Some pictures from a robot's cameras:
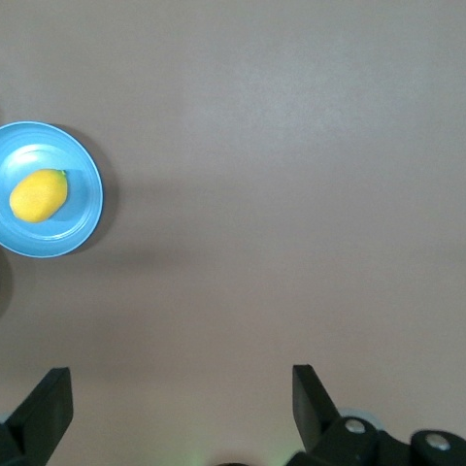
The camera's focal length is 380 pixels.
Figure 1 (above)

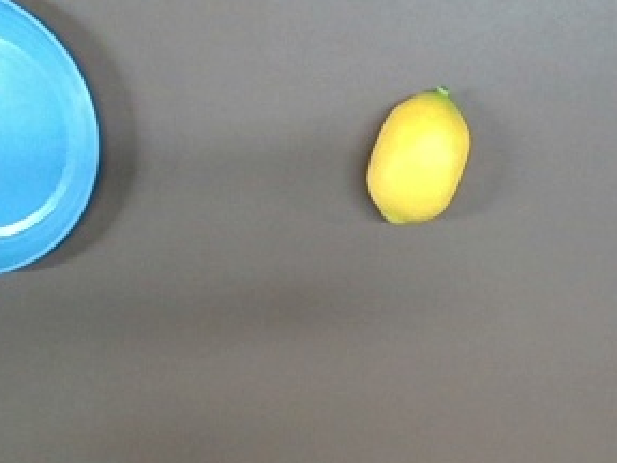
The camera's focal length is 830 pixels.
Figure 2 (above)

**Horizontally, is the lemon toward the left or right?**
right

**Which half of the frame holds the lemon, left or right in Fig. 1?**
left

